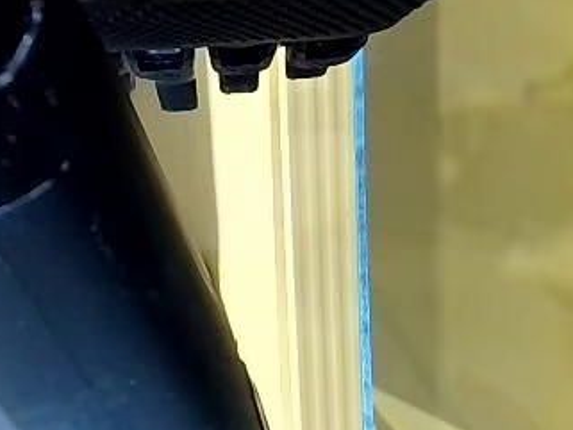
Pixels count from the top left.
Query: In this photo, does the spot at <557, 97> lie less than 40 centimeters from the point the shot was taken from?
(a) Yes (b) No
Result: b
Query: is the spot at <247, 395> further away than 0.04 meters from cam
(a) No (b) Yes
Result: b
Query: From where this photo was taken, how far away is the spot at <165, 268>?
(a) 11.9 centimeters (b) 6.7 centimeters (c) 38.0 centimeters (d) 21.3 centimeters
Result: b
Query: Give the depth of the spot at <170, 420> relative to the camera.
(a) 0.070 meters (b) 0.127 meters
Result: a
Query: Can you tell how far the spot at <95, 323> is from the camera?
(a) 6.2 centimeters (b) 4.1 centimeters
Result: a
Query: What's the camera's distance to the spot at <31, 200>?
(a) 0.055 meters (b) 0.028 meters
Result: a
